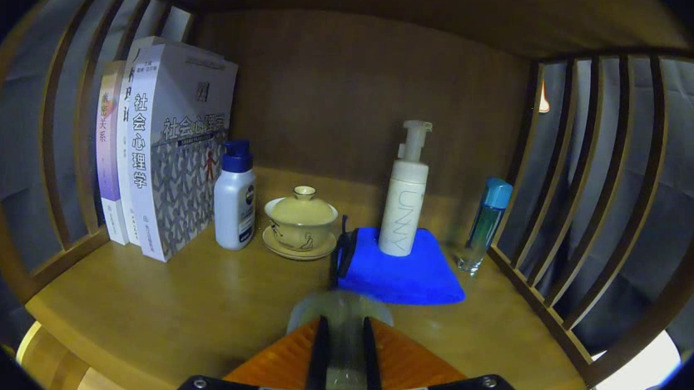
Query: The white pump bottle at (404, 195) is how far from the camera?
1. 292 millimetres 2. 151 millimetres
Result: 1
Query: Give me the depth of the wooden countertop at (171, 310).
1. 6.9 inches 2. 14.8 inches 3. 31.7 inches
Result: 1
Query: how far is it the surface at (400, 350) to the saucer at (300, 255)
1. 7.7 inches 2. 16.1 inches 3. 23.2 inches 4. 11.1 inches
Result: 1
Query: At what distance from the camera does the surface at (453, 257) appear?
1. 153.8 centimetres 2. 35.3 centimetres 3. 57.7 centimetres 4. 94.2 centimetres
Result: 2
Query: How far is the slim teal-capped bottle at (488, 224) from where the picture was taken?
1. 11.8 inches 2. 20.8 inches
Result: 1
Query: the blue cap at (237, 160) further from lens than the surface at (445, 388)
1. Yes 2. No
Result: 1
